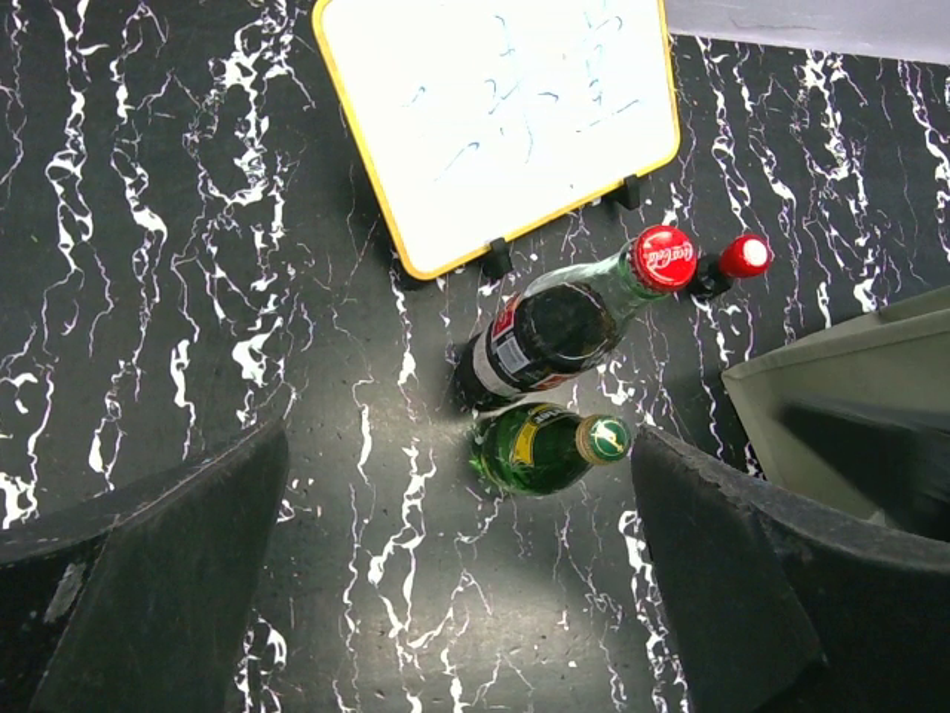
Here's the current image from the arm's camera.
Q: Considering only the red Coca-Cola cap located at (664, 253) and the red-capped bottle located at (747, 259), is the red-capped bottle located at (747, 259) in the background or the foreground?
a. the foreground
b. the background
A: b
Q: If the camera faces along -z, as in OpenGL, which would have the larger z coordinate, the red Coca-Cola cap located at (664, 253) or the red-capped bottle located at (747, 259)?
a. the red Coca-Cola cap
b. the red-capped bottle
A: a
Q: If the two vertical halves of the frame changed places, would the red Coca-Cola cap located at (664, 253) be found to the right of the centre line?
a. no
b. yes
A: a
